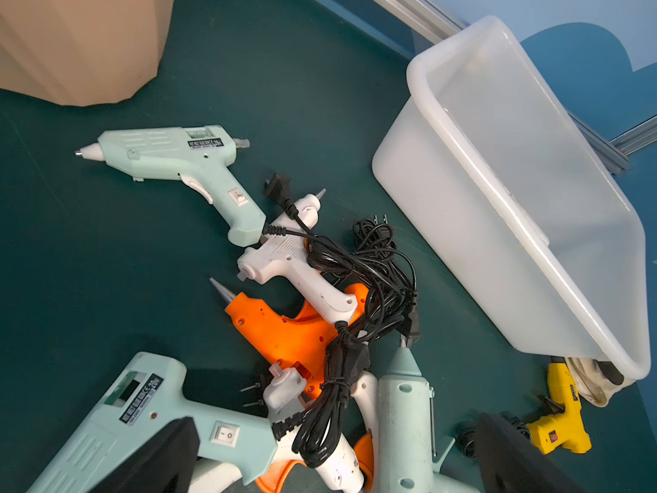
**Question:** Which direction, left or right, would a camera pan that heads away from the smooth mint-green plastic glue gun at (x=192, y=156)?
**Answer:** Right

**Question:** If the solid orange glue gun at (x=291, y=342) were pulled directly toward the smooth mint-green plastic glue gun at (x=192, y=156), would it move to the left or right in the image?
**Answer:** Left

